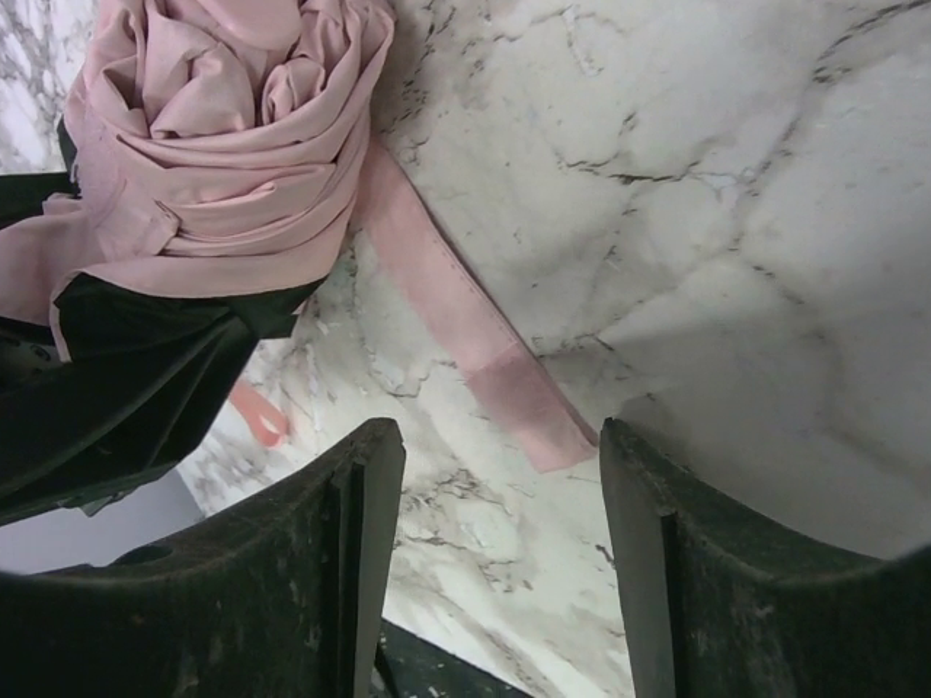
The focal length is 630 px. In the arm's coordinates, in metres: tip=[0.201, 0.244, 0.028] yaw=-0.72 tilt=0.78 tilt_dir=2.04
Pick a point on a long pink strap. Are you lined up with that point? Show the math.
Long pink strap: at (512, 386)
Spot straight below the gripper: (551, 396)
Gap right in the picture: about -0.014 m
Gap up in the picture: about -0.004 m
Picture right, in the arm's axes = (cos(yaw), sin(yaw)) = (cos(-0.72), sin(-0.72)) = (0.752, -0.659)
Picture up, in the arm's axes = (-sin(yaw), cos(yaw)) = (0.659, 0.752)
Move = gap right * picture right + gap up * picture up = -0.014 * (0.752, -0.659) + (-0.004) * (0.659, 0.752) = (-0.013, 0.006) m
Target = tip + move = (0.201, 0.244) + (-0.013, 0.006) = (0.188, 0.250) m
Length of the move = sqrt((-0.013)^2 + 0.006^2) = 0.014 m
Lined up (within 0.02 m)? 0.014 < 0.02, so yes
